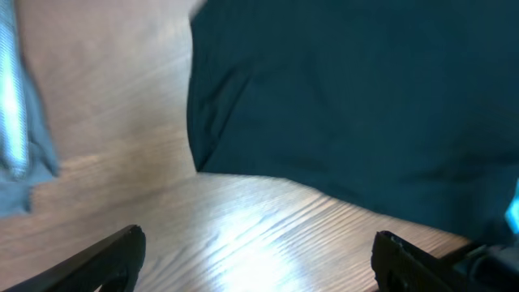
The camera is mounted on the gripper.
the black garment seen at column 353, row 92 distance from fingertips	0.349 meters
the grey garment seen at column 15, row 190 lateral position vs fingertips	0.268 meters left
